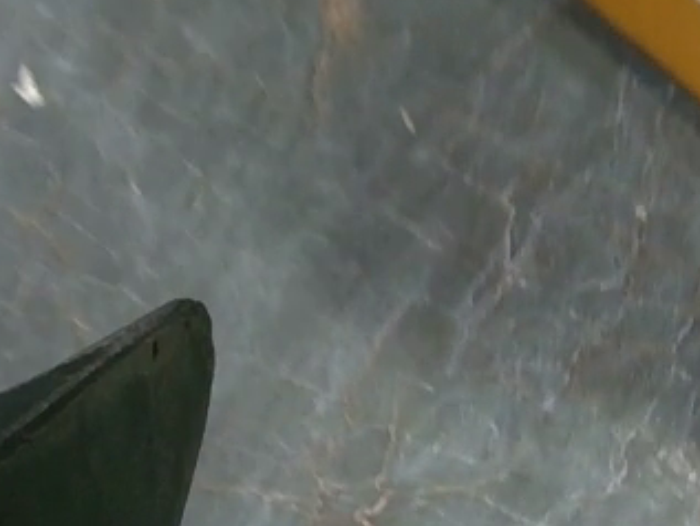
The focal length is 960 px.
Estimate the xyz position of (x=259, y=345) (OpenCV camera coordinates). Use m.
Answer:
(-0.025, 0.024, 0.294)

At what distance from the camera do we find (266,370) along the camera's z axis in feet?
0.97

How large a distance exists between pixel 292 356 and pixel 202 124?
0.07 m

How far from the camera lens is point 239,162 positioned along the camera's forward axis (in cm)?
28.6

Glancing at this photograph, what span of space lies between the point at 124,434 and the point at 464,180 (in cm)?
17.1

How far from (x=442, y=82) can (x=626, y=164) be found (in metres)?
0.06

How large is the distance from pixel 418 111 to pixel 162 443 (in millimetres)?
162

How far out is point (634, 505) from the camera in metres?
0.28

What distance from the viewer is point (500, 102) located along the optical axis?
26.8 cm

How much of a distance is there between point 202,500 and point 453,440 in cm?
8.0

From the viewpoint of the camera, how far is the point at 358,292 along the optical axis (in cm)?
28.5

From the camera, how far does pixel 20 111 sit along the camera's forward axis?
296mm

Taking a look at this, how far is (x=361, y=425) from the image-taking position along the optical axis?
0.957 feet

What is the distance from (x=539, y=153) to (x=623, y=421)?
3.24 inches

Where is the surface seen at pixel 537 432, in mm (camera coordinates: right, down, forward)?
(56, 50, 281)

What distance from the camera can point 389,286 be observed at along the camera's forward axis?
28.3cm

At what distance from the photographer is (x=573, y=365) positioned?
0.906 ft

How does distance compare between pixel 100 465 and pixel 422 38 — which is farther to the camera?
pixel 422 38

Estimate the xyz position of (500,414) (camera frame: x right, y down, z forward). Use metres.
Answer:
(0.045, 0.045, 0.283)
